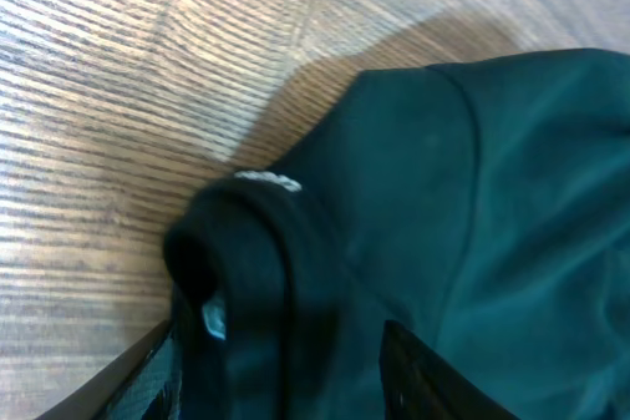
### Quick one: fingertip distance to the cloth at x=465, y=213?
Roughly 3.1 inches

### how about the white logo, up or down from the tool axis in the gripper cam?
Up

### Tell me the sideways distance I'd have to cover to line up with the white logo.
Left by 0.2 inches

